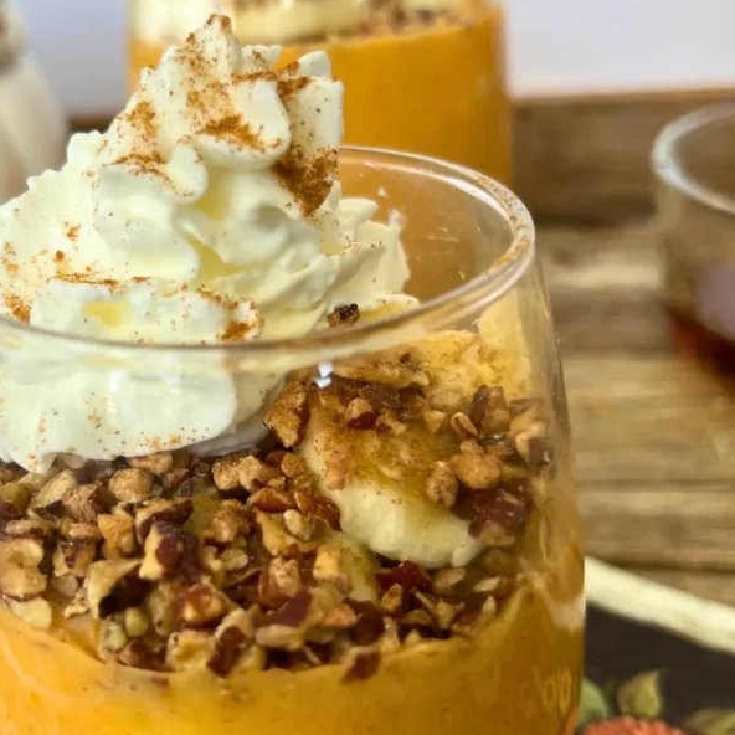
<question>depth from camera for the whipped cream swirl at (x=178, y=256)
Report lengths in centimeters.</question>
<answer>26.4 centimeters from the camera.</answer>
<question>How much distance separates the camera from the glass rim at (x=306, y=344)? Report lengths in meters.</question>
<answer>Depth: 0.234 meters.</answer>
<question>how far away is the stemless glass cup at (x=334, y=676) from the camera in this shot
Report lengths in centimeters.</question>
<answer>Its depth is about 23.9 centimeters.</answer>
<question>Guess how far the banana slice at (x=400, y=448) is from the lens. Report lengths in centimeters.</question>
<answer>Roughly 25.2 centimeters.</answer>
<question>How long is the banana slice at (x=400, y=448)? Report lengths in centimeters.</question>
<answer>3.1 centimeters end to end.</answer>
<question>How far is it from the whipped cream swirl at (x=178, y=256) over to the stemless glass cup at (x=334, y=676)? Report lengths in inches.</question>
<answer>It comes to 2.7 inches.</answer>
